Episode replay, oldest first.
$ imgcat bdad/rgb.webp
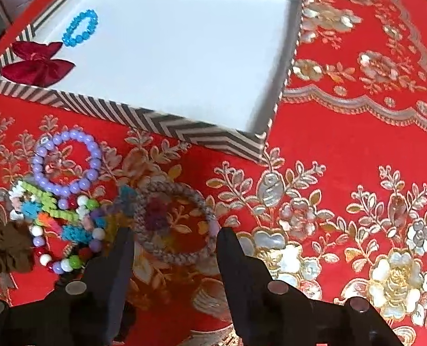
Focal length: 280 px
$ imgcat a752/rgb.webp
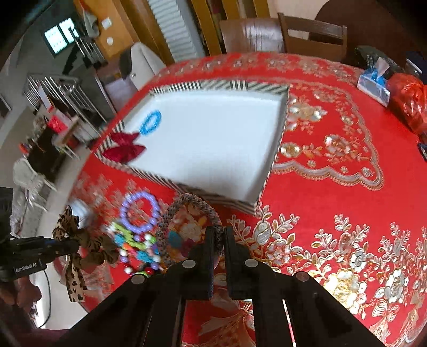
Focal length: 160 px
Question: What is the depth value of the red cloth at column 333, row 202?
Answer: Around 16.2 centimeters

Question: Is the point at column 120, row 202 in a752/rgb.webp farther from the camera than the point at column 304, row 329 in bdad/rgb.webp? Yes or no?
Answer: Yes

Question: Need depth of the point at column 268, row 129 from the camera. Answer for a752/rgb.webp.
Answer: Around 23.1 centimeters

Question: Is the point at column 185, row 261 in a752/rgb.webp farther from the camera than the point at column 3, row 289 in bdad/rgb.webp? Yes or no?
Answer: No

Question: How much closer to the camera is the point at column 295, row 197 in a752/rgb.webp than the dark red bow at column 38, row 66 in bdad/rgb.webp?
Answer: 5.8 centimeters

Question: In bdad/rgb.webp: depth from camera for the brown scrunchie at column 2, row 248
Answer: Around 17.1 centimeters

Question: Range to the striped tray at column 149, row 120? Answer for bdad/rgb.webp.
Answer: Around 19.5 centimeters

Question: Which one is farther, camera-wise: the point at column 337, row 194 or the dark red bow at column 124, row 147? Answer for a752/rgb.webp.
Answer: The dark red bow at column 124, row 147

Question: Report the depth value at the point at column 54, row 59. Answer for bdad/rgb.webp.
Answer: Around 25.9 centimeters

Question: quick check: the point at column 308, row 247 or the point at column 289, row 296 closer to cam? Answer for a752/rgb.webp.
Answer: The point at column 289, row 296

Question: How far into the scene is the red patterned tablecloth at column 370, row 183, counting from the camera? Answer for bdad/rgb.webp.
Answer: Around 18.7 centimeters

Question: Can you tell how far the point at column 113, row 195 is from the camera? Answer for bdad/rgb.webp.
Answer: Around 20.0 centimeters

